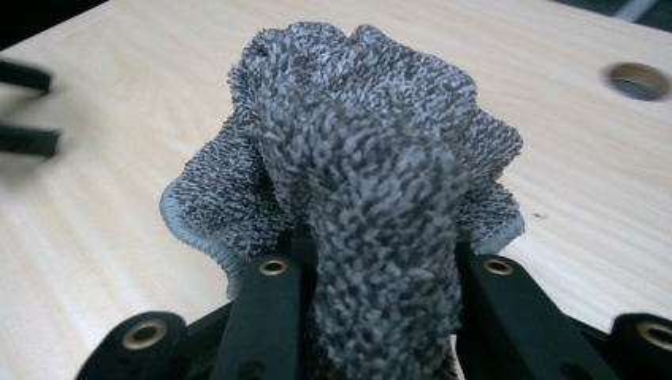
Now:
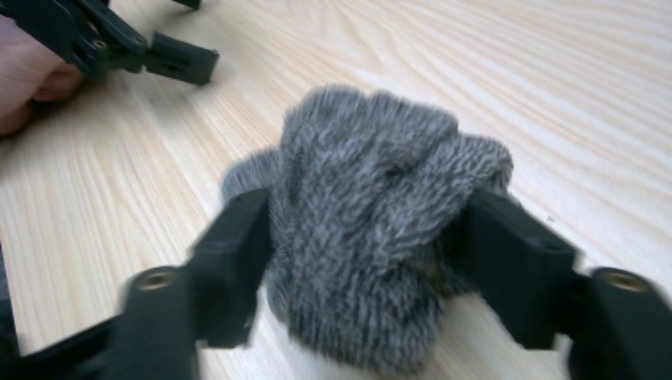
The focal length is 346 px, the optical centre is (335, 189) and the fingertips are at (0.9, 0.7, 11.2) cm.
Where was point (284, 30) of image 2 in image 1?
[121, 111]
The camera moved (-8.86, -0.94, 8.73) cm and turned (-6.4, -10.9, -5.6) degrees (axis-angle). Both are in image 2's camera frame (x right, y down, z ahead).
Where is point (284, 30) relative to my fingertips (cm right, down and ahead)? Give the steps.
Match in image 1: (121, 111)
Lens distortion: small
With the camera's turn undone = (121, 111) rotated by (6.4, 10.9, 5.6) degrees = (208, 62)
Parallax in x = 208 - 284 = -76 px
Pixels from centre = 208 - 335 = -127 px
Depth = (focal length * move right - pixels from centre * move ahead) / parallax = (346 * (-8.86) - (-127) * 8.73) / (-76) = (-3065.56 - (-1108.71)) / (-76) = -1956.85 / (-76) = 25.7 cm
Right of the camera = (x - centre x) * depth / focal length = (284 - 335) * 25.7 / 346 = -3.8 cm
Down from the camera = (y - centre y) * depth / focal length = (30 - 189) * 25.7 / 346 = -11.8 cm
Offset = (right, down, depth) - fingertips = (-3.8, -11.8, 25.7) - (0.9, 0.7, 11.2) = (-4.7, -12.5, 14.5) cm
Between the fingers? no
